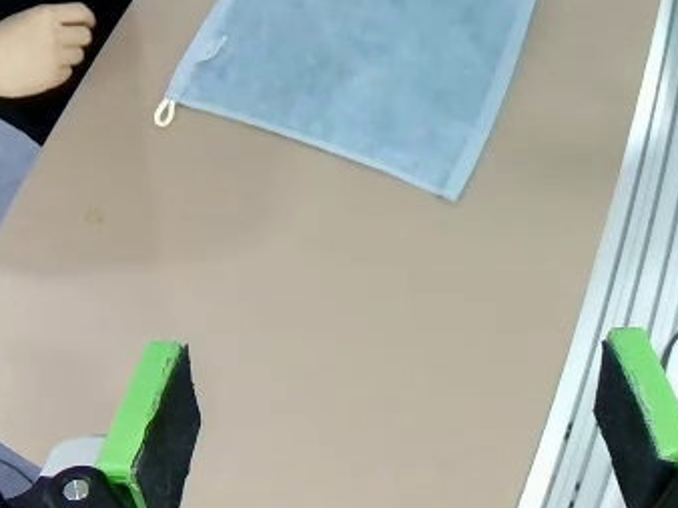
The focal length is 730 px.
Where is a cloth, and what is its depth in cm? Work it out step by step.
Location: (366, 31)
Opposite edges: (220, 0), (508, 79)
Span in the image = sqrt((508 - 220)^2 + (79 - 0)^2) = 299 px
Actual span: about 34.7 cm
Depth = focal length * actual span / span in the image = 730 * 34.7 / 299 = 84.7 cm
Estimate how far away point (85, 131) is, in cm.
76.3
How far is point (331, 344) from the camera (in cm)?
67.2
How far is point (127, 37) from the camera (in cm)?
81.3
